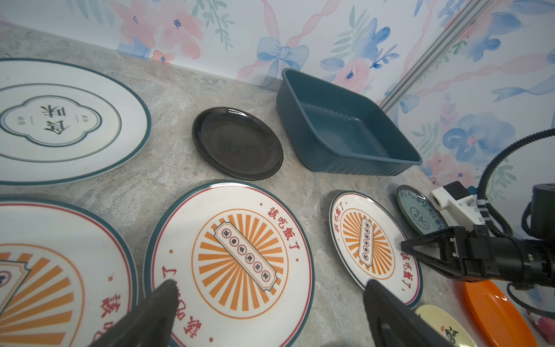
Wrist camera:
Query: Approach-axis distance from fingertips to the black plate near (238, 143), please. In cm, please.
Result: 25.2 cm along the approach axis.
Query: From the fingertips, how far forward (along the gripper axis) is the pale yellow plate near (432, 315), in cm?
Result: 10.9 cm.
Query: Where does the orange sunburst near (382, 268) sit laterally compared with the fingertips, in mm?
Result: Roughly 173 mm to the right for the orange sunburst near (382, 268).
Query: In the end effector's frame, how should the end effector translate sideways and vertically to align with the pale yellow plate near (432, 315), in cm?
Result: To center the pale yellow plate near (432, 315) on the tool axis, the gripper moves 23.9 cm to the right and 21.6 cm down.
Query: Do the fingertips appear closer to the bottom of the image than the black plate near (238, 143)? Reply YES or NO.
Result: YES.
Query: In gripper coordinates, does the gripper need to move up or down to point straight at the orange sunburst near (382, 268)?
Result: In the tool frame, pointing straight at the orange sunburst near (382, 268) requires the gripper to move down.
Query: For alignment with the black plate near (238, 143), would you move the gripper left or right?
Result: The answer is left.
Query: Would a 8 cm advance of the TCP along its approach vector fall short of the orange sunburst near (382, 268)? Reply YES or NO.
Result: YES
